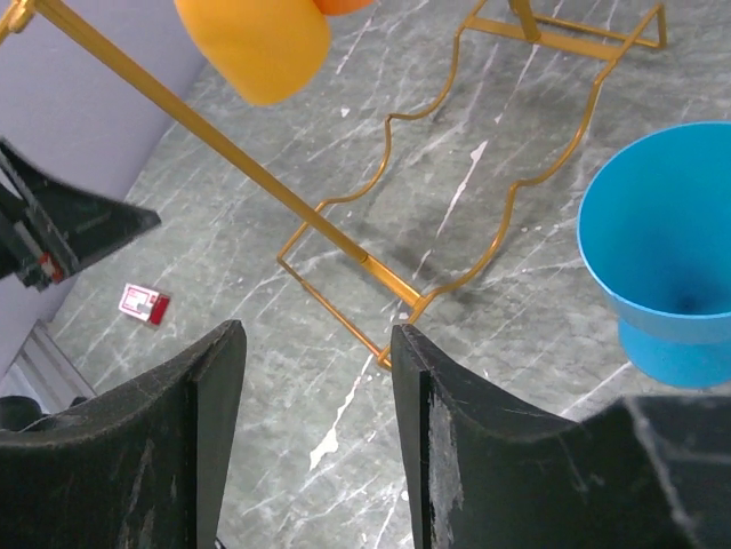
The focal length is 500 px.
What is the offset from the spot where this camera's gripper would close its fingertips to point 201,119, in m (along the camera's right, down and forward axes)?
(-0.075, -0.102, 0.116)

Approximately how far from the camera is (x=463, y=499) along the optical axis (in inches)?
2.76

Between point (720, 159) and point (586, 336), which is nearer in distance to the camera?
point (720, 159)

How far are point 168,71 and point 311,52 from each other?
1.676ft

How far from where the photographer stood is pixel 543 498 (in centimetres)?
5.0

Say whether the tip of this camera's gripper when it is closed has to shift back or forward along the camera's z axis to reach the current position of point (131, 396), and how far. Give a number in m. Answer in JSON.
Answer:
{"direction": "back", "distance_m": 0.063}

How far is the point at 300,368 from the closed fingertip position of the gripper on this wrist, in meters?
0.321

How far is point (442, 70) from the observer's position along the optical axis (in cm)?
50.9

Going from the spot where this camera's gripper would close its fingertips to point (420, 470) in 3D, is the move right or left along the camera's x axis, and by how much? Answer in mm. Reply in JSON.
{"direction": "right", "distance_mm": 26}

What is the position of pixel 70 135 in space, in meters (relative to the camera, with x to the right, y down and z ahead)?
(-0.406, -0.191, 0.654)

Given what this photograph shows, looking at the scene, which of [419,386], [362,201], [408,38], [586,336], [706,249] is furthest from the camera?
[408,38]

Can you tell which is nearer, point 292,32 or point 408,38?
point 292,32

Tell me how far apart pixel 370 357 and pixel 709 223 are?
26.1 cm

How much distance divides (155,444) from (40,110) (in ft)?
2.326

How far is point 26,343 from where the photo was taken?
698mm

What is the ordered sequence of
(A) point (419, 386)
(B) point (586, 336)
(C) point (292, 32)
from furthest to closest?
(B) point (586, 336), (C) point (292, 32), (A) point (419, 386)

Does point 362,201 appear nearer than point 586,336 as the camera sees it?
No

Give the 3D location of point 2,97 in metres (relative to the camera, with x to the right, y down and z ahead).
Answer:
(-0.451, -0.219, 0.583)

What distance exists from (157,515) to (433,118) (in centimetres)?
46.8

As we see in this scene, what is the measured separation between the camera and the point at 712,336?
0.206 meters

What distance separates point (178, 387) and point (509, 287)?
337 mm

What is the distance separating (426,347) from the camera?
116mm

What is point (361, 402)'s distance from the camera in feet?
1.371

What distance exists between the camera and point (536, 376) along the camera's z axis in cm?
36.1

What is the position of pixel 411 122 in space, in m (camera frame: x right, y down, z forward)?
(0.046, -0.153, 0.502)

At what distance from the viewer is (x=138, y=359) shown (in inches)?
22.50
